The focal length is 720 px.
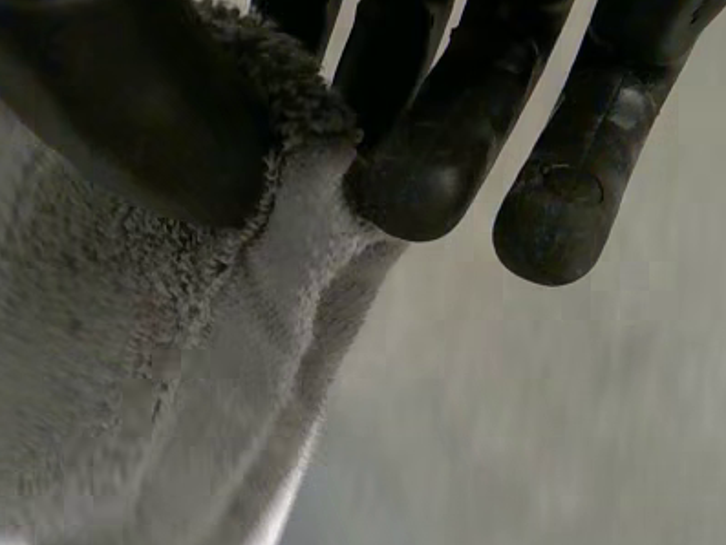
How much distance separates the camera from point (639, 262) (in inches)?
22.86

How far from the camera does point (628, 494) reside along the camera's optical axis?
64.2cm

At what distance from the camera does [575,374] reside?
617 mm

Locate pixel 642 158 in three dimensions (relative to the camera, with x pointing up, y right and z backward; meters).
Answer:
(0.086, 0.211, -0.557)

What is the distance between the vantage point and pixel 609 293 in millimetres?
592

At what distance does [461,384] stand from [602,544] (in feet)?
0.648

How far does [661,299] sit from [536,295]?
96 mm

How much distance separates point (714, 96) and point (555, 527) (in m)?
0.391

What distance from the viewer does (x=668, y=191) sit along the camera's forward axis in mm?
563

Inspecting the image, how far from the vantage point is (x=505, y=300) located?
2.001 feet

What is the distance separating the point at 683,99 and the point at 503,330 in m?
0.224

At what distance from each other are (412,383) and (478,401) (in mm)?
60

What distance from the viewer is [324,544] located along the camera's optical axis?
0.721m

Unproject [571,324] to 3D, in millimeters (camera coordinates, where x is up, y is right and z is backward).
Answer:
(-43, 171, -605)

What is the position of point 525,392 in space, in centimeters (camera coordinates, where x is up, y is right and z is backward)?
(-10.4, 14.0, -63.0)

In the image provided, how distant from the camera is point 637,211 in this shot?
1.868 feet

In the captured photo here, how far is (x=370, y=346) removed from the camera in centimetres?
64.5

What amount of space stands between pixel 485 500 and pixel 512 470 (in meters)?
0.041
